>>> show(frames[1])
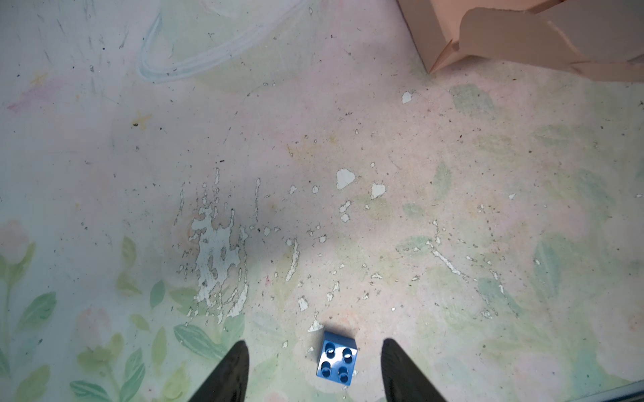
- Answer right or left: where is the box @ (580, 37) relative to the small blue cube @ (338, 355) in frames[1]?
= right
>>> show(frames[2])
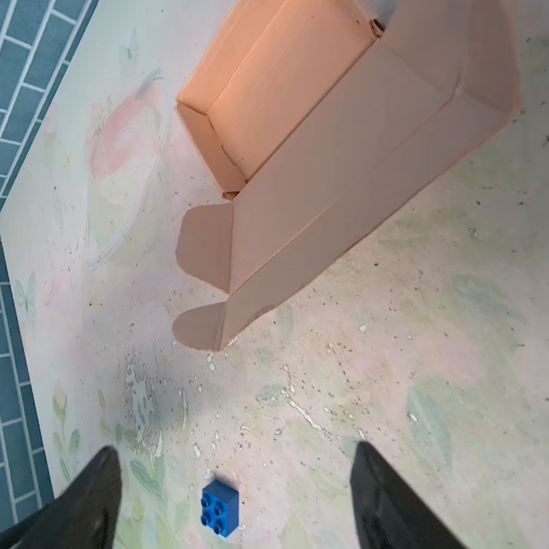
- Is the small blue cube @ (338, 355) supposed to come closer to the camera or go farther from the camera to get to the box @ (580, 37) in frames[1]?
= closer
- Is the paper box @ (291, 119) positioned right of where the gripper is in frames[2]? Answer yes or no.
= yes
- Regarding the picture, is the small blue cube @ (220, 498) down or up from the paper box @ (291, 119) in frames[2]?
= down
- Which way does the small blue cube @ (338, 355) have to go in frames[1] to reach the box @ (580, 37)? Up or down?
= up
